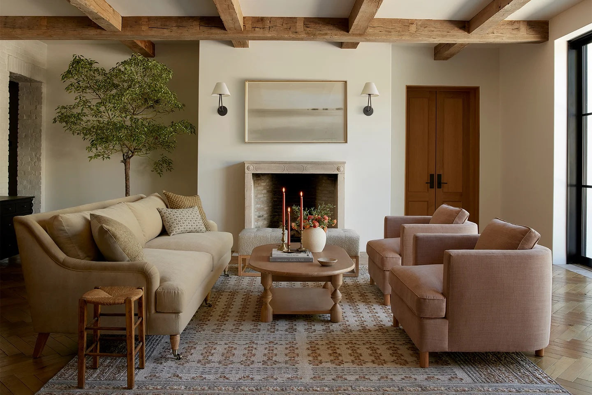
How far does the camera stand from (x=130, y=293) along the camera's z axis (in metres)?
2.30

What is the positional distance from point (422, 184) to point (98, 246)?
16.9 ft

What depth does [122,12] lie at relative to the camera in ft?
16.0

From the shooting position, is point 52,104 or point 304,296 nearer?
point 304,296

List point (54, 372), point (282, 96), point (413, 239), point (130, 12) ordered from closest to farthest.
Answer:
point (54, 372), point (413, 239), point (130, 12), point (282, 96)

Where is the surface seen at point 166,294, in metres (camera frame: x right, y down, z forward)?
(-0.75, 0.56, 2.52)

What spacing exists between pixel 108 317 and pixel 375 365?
1.59m

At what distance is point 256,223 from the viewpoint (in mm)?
5910

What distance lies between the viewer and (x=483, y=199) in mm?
6551

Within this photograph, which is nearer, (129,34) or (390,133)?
(129,34)

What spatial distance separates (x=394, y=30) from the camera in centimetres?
505

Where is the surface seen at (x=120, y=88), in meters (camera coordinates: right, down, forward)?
(-2.24, -1.39, 5.57)

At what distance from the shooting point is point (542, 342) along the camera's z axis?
8.18ft

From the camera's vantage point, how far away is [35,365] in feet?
8.11

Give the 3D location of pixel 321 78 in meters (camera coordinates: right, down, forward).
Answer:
(0.34, -1.59, 5.82)

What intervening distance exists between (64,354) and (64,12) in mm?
3893

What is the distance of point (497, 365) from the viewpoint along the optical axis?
2.48 m

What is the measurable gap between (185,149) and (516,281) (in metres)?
5.05

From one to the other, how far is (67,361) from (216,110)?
153 inches

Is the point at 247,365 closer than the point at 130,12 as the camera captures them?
Yes

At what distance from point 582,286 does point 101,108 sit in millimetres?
6319

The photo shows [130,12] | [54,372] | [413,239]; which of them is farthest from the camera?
[130,12]

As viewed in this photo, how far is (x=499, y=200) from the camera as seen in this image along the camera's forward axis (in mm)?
6508
